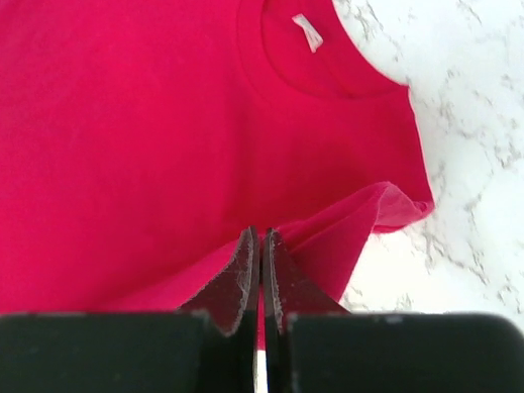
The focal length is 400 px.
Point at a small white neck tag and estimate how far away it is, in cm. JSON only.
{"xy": [307, 31], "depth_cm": 30.6}
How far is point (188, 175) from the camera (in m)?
0.323
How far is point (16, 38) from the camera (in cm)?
36.0
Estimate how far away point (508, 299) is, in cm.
28.2
